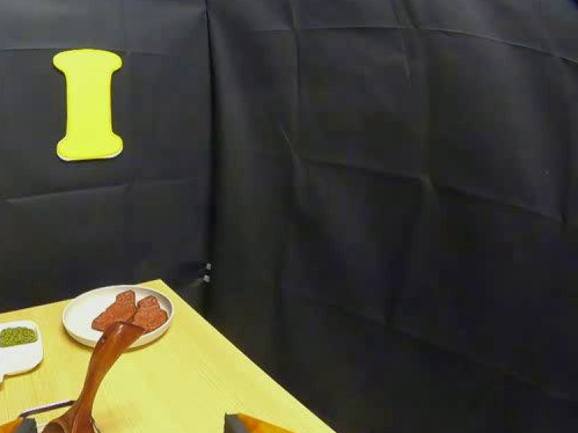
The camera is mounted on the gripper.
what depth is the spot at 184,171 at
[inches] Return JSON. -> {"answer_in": 37.1}
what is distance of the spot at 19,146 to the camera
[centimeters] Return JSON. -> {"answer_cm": 60.7}
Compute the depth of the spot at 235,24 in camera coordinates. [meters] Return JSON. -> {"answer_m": 0.895}
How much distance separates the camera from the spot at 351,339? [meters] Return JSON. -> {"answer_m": 0.865}
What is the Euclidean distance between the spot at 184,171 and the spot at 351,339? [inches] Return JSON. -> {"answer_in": 25.1}
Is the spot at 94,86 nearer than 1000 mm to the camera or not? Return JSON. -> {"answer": true}
